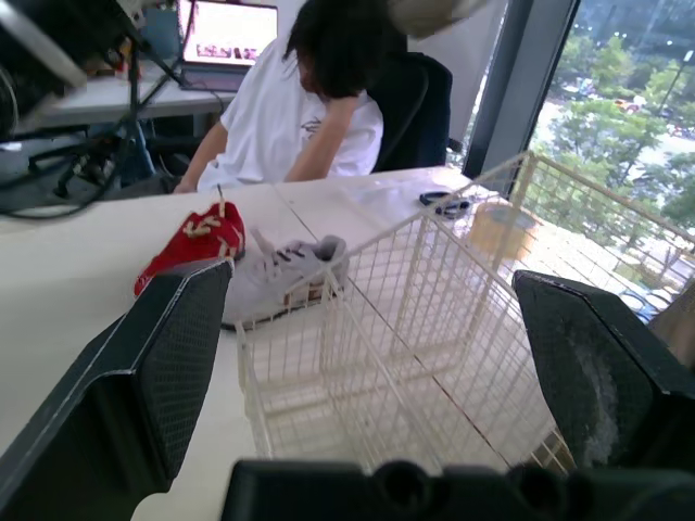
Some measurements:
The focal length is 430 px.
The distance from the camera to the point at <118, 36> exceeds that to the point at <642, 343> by 20 centimeters.
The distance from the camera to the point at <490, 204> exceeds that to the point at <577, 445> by 51 centimeters.
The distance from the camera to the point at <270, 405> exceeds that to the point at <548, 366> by 27 centimeters.
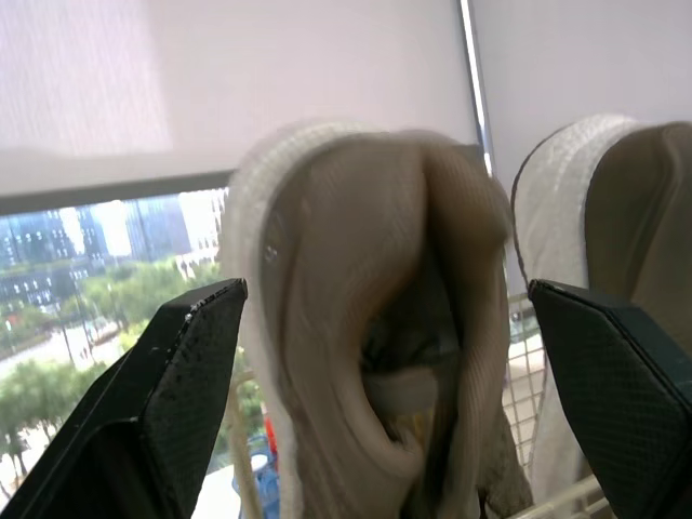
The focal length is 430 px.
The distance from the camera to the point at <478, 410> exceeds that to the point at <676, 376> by 5 centimeters.
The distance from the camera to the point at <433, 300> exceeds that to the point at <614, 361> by 4 centimeters.
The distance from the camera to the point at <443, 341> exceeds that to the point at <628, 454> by 5 centimeters.
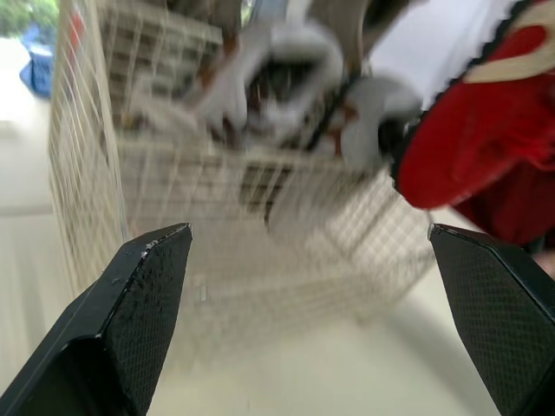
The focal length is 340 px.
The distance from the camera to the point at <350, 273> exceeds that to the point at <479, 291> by 27 centimeters.
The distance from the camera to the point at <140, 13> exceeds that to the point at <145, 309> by 11 centimeters.
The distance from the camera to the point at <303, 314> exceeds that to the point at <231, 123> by 13 centimeters.
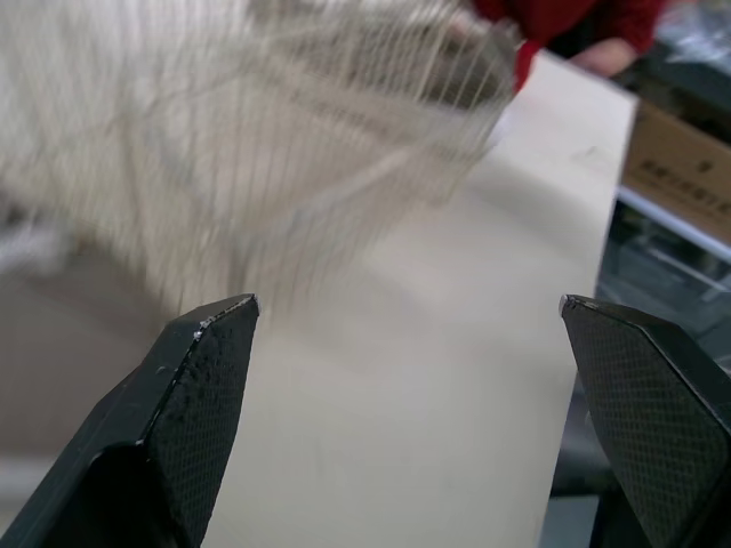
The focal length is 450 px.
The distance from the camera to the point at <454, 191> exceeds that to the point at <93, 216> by 12 centimeters.
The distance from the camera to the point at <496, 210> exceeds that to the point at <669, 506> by 31 centimeters.
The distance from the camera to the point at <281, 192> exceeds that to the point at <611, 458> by 23 centimeters.
